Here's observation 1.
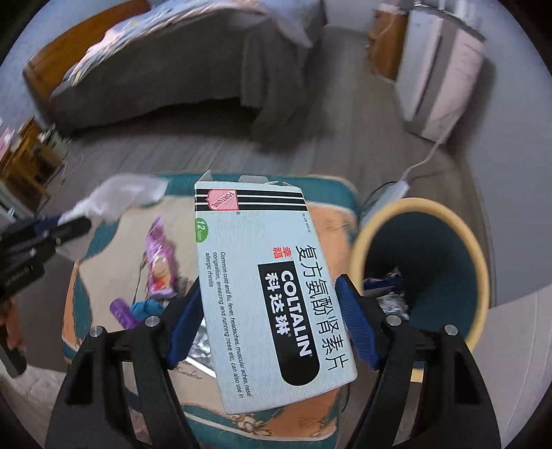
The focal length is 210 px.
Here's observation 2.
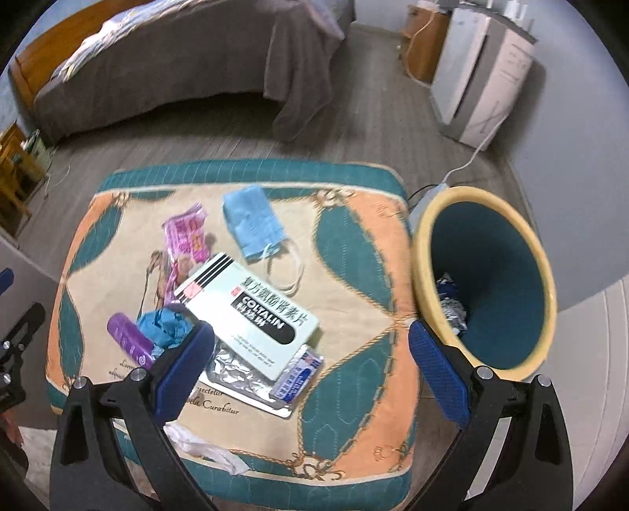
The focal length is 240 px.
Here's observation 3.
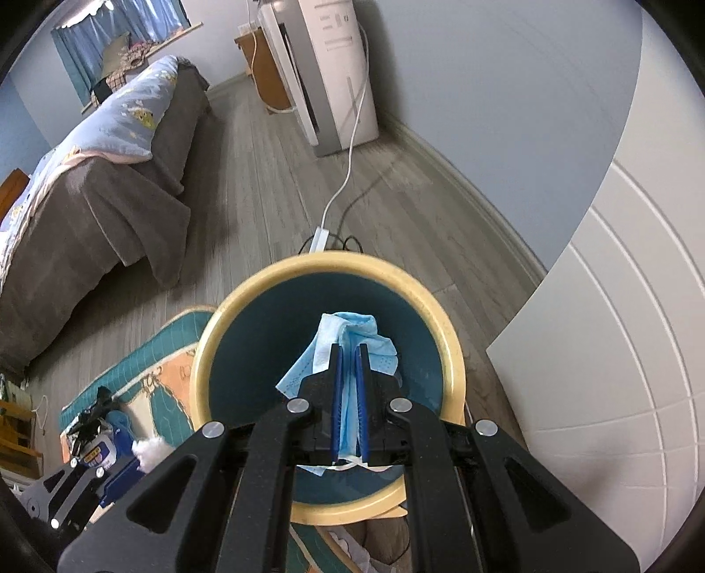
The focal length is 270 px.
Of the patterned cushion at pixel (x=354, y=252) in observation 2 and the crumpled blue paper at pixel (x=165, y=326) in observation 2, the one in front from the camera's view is the crumpled blue paper.
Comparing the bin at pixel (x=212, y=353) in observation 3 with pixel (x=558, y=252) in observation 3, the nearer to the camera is the bin at pixel (x=212, y=353) in observation 3.
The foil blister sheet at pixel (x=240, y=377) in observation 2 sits 193 mm from the camera.
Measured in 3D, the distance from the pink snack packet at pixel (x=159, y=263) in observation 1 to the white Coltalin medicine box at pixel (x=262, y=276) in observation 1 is 235 mm.
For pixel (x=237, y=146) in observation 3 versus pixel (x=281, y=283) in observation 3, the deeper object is pixel (x=237, y=146) in observation 3.
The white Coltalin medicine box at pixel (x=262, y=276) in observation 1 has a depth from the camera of 100 mm.
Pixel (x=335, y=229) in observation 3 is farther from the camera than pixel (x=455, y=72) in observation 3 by 280 mm.
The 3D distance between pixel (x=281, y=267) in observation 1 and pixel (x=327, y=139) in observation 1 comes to 714 mm.
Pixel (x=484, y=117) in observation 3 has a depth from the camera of 385 mm.
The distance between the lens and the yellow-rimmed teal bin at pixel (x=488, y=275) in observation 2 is 347 mm.
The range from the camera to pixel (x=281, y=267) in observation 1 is 106 mm.
